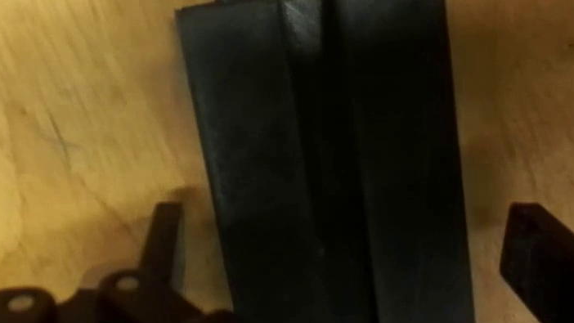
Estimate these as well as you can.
Depth estimate for the point at 322,148, please. (in cm) Round it.
About 16 cm from the camera.
Guess how far the point at 460,181 is from the lens. (in cm) Round it.
16 cm.
What depth would a depth sensor at the camera report for the point at 462,6? (in cm) Round it.
It's 16 cm away.
Is the camera more than 30 cm away from the point at 549,145?
No.
